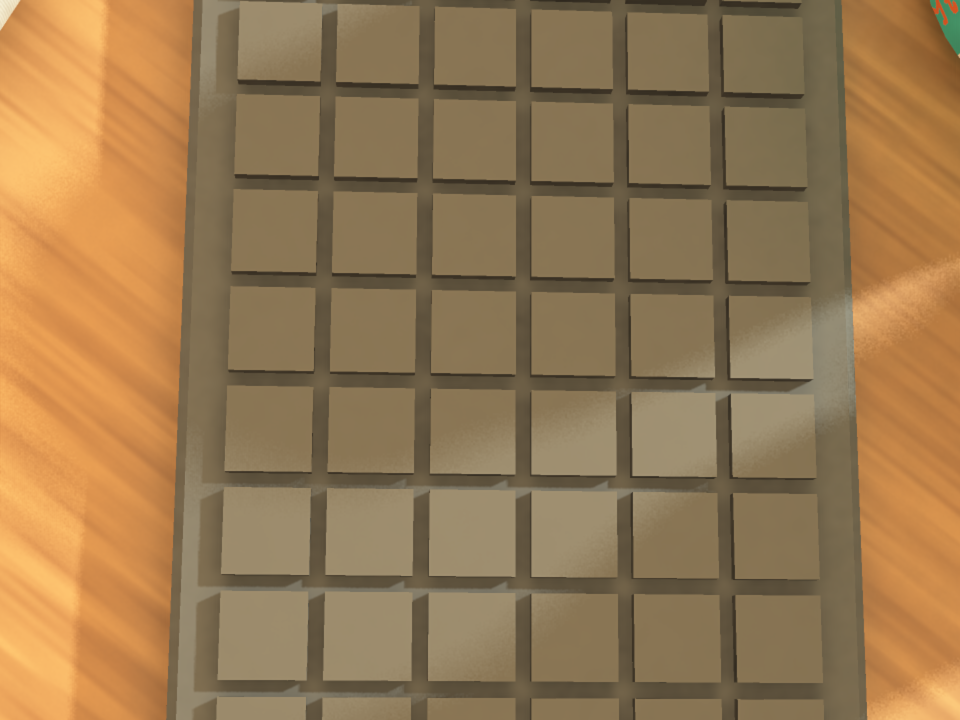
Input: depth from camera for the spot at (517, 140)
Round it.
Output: 0.34 meters
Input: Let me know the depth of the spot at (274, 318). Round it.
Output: 0.32 meters
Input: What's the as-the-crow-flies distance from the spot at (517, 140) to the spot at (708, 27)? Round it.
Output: 0.05 meters
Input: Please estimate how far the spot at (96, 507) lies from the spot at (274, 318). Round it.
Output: 0.05 meters
